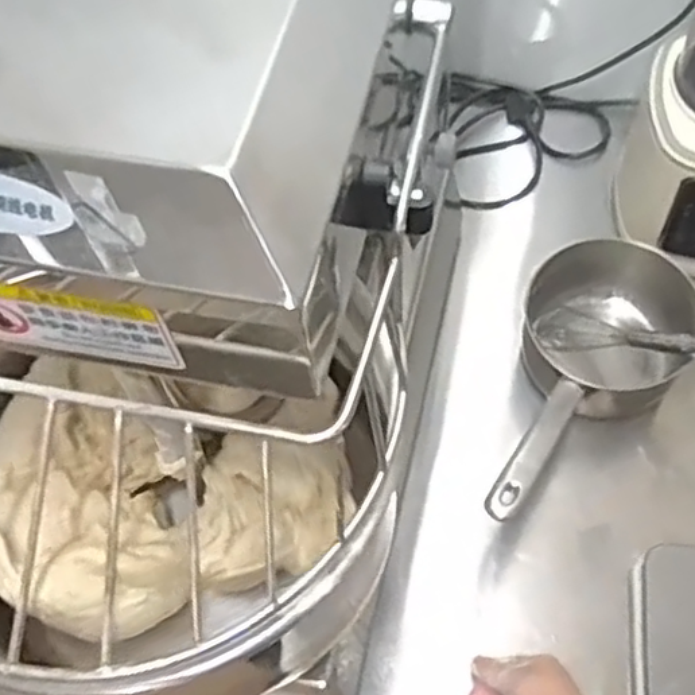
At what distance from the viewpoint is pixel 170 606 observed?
21.70 inches

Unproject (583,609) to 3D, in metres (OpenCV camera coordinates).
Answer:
(0.211, 0.234, 0.714)

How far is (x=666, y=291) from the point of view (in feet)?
2.515

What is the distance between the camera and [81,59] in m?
0.349

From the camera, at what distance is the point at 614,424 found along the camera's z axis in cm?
79.1

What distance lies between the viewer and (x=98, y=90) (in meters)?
0.341

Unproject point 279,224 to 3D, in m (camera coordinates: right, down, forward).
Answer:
(-0.023, -0.044, 0.318)

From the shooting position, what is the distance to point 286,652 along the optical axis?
60.2 cm

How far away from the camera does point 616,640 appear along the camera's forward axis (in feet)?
2.221

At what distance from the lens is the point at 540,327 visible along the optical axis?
0.815 meters

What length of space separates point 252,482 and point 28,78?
10.90 inches

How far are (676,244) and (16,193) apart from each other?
665 millimetres

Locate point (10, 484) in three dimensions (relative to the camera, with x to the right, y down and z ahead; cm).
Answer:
(-21.4, 9.1, 56.0)

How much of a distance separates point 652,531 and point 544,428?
14.7 cm

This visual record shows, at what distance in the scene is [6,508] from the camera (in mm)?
556
